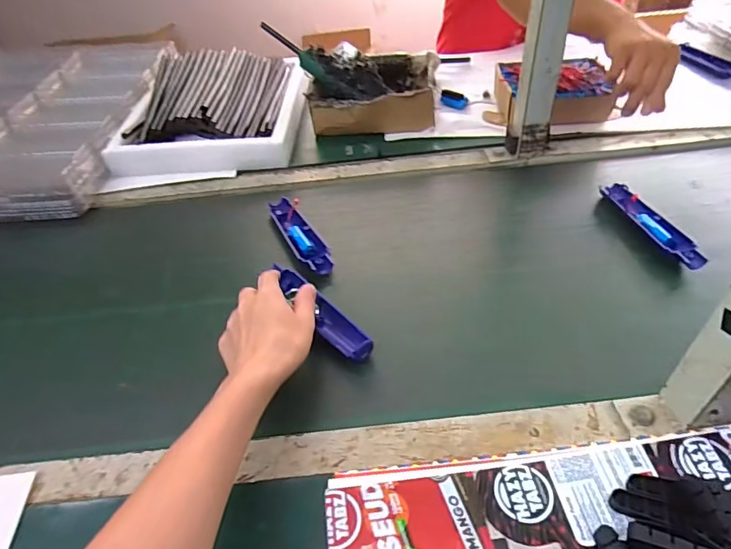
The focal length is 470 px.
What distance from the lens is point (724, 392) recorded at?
350mm

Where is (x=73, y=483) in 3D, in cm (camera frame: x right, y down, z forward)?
(-24.7, 17.6, 40.0)

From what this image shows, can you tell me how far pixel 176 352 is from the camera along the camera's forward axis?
0.679 m

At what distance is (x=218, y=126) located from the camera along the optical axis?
0.773 m

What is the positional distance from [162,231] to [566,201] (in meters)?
0.619

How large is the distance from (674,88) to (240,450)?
101.0 centimetres

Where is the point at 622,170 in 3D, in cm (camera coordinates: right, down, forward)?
(38.6, -15.6, 71.1)

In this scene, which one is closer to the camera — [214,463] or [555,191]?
[214,463]

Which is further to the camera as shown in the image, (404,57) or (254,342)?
(404,57)

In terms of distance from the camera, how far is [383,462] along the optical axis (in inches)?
15.47

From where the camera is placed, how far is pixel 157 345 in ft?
2.165

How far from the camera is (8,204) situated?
24.88 inches

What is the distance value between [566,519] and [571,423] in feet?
0.284

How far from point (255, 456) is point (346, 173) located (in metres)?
0.449

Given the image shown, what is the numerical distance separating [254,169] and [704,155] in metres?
0.661

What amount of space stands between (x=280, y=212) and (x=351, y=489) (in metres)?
0.395

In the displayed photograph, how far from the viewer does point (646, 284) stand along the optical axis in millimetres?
573

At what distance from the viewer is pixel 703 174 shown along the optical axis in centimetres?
65.2

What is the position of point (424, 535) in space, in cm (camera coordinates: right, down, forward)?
(4.2, 18.8, 34.1)

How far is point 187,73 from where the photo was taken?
92.2cm

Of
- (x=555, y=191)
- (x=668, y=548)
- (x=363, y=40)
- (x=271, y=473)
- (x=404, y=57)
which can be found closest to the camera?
(x=668, y=548)

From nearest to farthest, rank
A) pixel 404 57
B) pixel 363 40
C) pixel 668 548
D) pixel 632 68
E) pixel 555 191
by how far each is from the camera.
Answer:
pixel 668 548
pixel 632 68
pixel 555 191
pixel 404 57
pixel 363 40

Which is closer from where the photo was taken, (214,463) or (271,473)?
(214,463)
